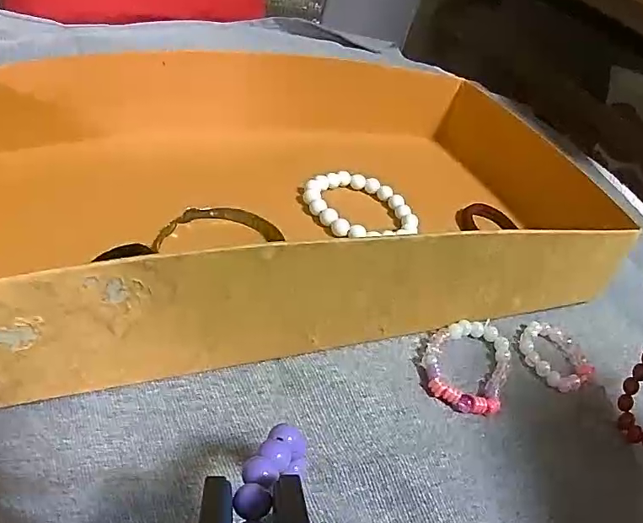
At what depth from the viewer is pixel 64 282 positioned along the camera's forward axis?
137 millimetres

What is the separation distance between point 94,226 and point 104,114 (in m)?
0.10

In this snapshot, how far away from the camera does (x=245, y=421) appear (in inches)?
7.18

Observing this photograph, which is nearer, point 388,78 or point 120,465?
point 120,465

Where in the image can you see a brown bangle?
(219, 223)

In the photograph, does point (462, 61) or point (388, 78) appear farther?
point (462, 61)

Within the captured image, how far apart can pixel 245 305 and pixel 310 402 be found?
49 mm

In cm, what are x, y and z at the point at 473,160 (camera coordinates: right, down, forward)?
(12.6, -8.6, 41.2)

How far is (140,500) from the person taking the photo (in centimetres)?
14.9

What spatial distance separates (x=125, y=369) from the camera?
0.17 meters

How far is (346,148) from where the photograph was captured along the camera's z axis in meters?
0.38

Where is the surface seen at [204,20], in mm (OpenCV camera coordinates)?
(-141, -325, 623)

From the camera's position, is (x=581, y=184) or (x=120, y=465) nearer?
(x=120, y=465)

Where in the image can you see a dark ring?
(484, 212)

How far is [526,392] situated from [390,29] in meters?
1.06

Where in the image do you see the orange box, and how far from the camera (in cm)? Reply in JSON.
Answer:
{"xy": [244, 311], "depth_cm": 18.1}

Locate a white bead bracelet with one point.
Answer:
(357, 206)

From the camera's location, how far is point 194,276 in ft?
0.52

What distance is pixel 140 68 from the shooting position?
0.29 m

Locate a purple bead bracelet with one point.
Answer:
(253,502)

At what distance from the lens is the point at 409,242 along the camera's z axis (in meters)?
0.19

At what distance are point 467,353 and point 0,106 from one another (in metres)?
0.30
